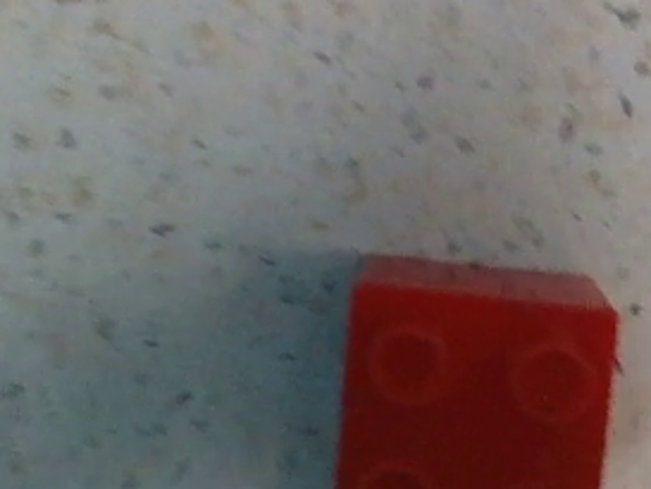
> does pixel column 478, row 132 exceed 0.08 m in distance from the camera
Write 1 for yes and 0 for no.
1
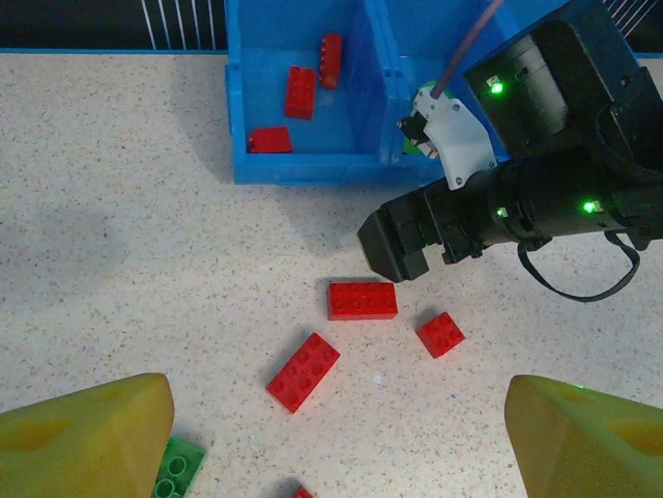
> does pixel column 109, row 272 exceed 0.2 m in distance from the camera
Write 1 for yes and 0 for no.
1
